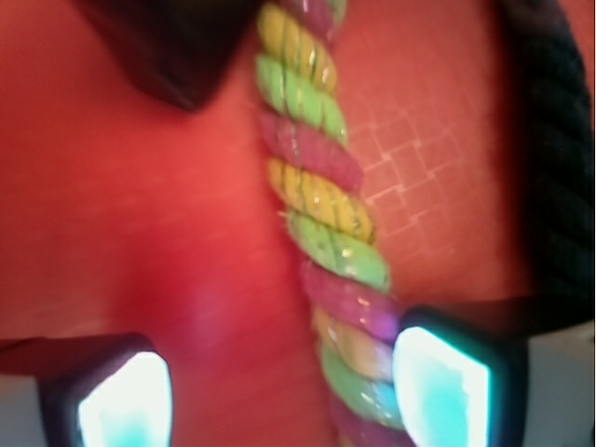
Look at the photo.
estimated depth of the spot at pixel column 320, row 190 = 7 cm.
range the spot at pixel column 322, row 371 to the spot at pixel column 111, row 268 = 6 cm.
range the spot at pixel column 217, row 426 to the spot at pixel column 19, row 122 = 10 cm.
the spot at pixel column 19, row 122 depth value = 8 cm.
the spot at pixel column 119, row 102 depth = 8 cm.
